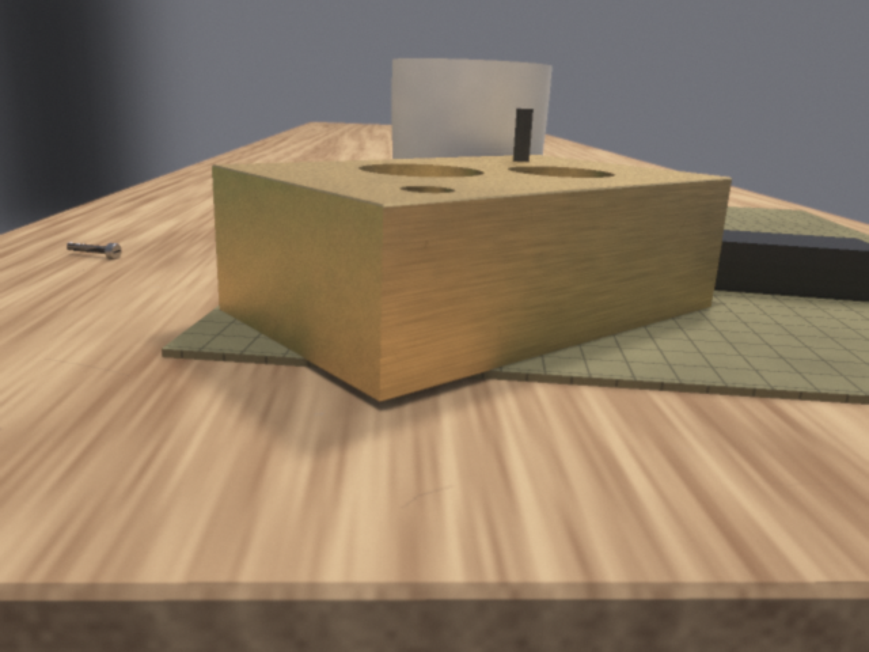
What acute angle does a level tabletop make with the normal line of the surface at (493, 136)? 2°
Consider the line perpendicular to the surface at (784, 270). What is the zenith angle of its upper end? 90°
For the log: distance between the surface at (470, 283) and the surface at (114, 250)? 0.21 m
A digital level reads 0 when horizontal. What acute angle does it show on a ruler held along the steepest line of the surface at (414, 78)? 89°
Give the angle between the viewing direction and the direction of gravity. 72°
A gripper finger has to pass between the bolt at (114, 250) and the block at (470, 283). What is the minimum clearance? 0.11 m
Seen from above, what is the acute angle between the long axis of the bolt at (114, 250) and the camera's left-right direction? 15°
